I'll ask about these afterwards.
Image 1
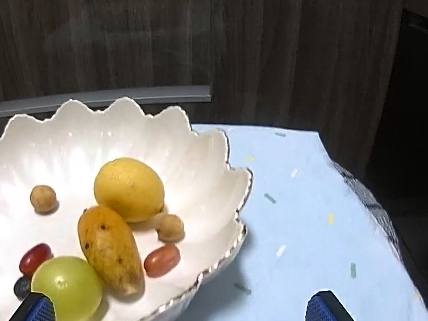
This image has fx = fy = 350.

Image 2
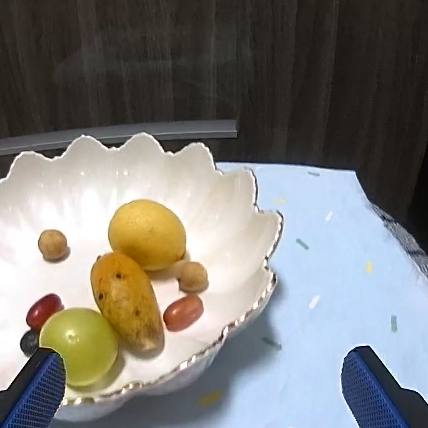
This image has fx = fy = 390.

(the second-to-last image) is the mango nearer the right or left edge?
left
